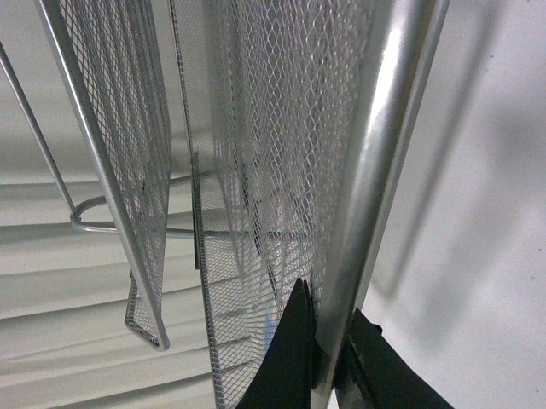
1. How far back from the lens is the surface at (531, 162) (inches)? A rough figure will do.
Around 5 inches
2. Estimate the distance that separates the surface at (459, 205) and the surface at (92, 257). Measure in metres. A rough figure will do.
Around 0.55 metres
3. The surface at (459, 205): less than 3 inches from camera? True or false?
False
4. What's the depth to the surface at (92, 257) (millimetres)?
Around 547 millimetres
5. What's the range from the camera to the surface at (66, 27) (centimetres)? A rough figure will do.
Around 10 centimetres
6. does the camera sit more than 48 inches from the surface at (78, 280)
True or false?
False
